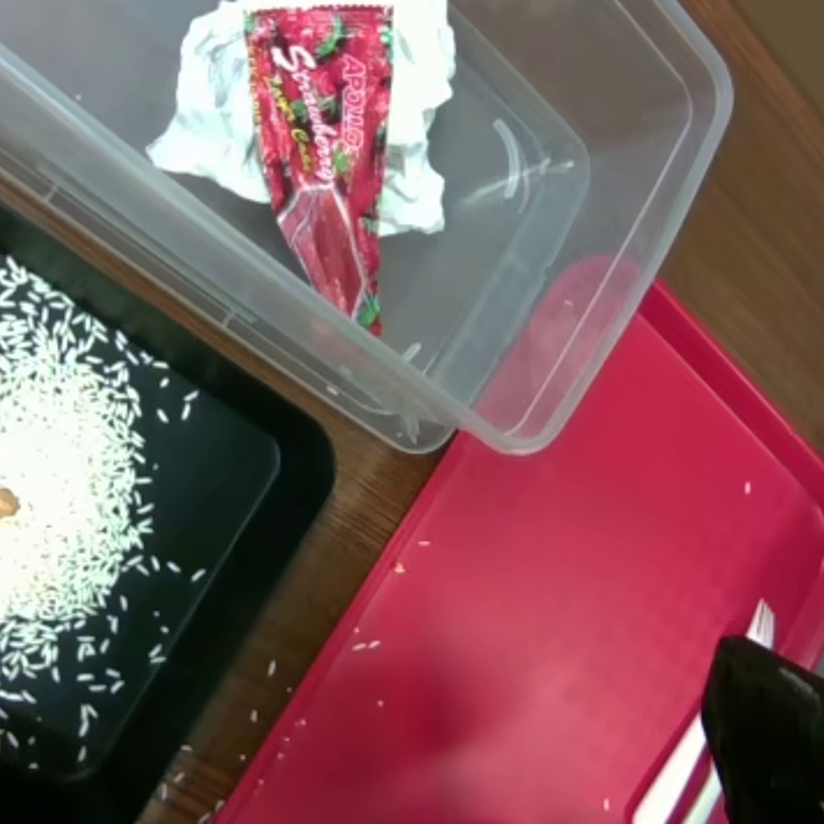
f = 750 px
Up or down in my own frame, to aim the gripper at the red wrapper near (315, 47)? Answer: Up
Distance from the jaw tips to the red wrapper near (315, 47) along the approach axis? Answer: 247 mm
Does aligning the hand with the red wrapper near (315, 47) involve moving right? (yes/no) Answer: No
